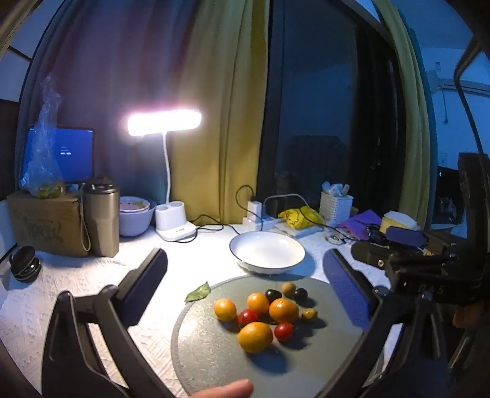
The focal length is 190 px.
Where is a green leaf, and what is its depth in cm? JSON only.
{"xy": [203, 290], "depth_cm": 29.2}
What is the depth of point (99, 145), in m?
0.413
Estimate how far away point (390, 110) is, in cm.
81.5
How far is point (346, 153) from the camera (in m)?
0.926
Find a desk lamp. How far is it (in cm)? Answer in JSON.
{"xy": [174, 227], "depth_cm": 50.0}
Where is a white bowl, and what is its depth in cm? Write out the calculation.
Location: (262, 252)
Opposite edges: (231, 252), (305, 252)
Size in the image = 305 - 231 = 74 px
Real size ≈ 17.2 cm
Distance from the camera = focal length * real size / size in the image = 190 * 17.2 / 74 = 44.2 cm
